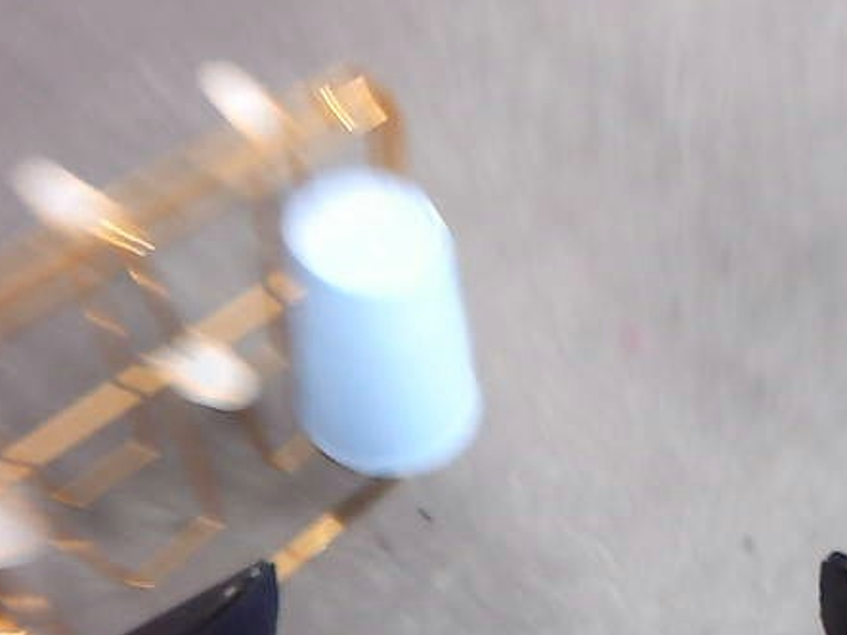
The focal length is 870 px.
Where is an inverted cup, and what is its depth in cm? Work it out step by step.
Location: (379, 320)
Endpoints: (291, 328), (465, 314)
Size in pixels = √((465 - 291)² + (328 - 314)²) = 175 px
Physical size ≈ 7.0 cm
Depth = focal length · physical size / size in pixels = 870 · 7.0 / 175 = 34.8 cm
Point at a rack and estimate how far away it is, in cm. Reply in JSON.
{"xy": [119, 412], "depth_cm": 43.7}
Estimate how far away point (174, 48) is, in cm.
56.4
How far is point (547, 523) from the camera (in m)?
0.44
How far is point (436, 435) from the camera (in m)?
0.39
